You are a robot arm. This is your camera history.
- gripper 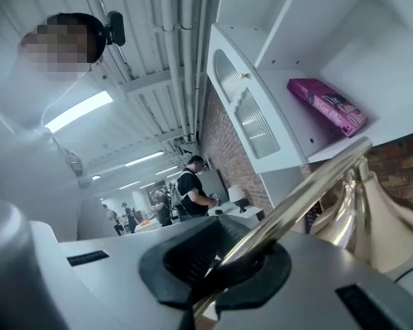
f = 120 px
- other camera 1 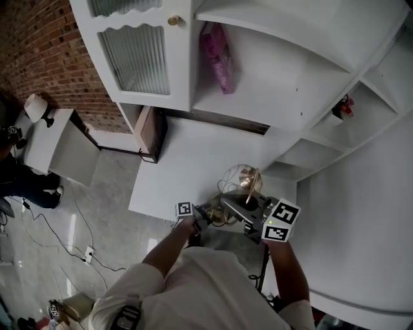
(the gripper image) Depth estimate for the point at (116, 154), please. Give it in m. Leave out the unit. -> 3.14
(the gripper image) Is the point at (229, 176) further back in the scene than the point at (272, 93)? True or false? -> True.
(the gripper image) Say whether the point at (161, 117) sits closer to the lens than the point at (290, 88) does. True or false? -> False.
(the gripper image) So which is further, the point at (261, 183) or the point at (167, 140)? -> point at (167, 140)
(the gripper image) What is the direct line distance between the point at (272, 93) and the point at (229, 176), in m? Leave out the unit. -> 2.01
